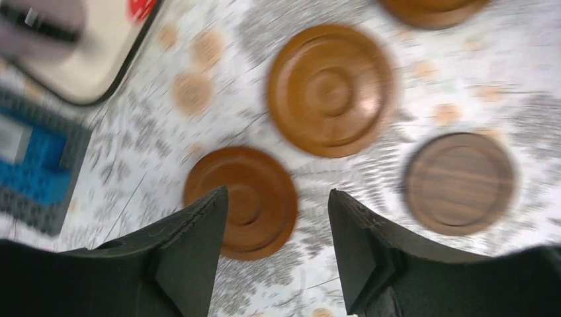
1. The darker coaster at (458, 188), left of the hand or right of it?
Right.
